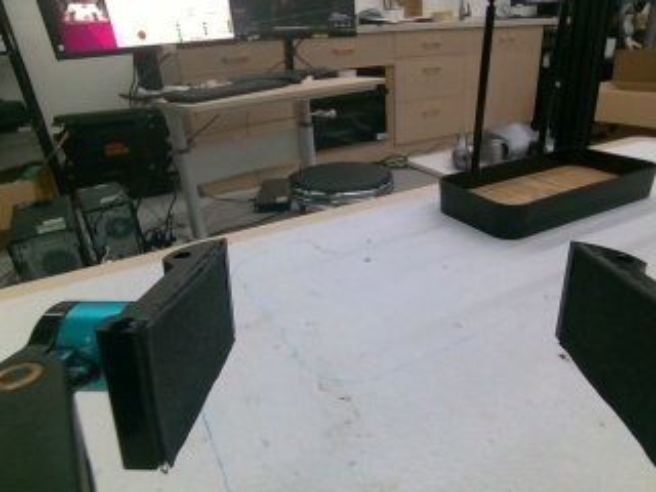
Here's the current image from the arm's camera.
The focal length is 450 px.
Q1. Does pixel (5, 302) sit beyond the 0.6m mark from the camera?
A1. No.

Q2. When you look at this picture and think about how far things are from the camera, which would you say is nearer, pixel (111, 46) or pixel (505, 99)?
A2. Should be pixel (111, 46).

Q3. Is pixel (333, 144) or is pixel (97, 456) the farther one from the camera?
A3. Pixel (333, 144) is further away.

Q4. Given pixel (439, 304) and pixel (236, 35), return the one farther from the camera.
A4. That would be pixel (236, 35).

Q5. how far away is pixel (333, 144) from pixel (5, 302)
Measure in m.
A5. Looks like 2.48m.

